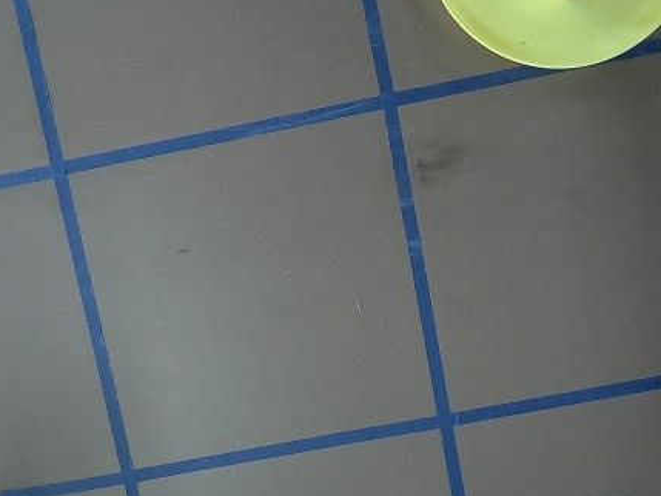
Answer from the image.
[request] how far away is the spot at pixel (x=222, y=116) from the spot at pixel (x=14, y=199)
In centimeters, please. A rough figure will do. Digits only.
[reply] 17
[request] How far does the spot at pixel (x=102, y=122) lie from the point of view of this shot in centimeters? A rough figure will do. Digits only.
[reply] 51
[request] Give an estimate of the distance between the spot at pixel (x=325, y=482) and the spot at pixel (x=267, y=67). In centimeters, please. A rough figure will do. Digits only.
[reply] 31
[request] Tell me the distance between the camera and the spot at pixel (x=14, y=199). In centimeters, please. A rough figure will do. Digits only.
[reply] 52
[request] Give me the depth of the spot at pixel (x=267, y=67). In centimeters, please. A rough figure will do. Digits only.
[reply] 51
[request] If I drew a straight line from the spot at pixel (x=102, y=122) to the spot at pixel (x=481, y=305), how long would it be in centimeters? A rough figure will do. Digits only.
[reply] 31
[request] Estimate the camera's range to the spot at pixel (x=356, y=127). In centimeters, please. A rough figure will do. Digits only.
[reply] 51
